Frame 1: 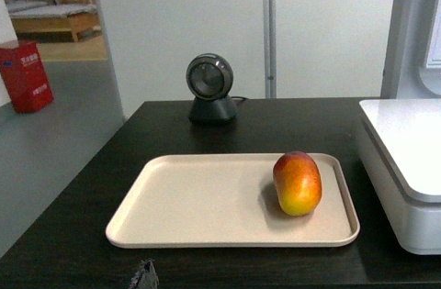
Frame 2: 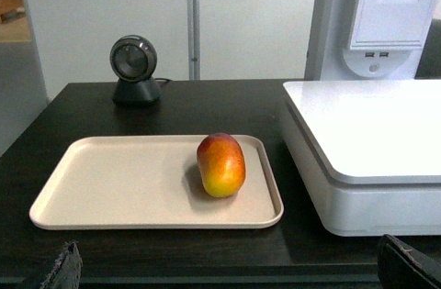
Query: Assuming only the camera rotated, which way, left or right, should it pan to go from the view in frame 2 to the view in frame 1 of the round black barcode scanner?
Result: Left
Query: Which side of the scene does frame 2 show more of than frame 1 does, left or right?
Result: Right
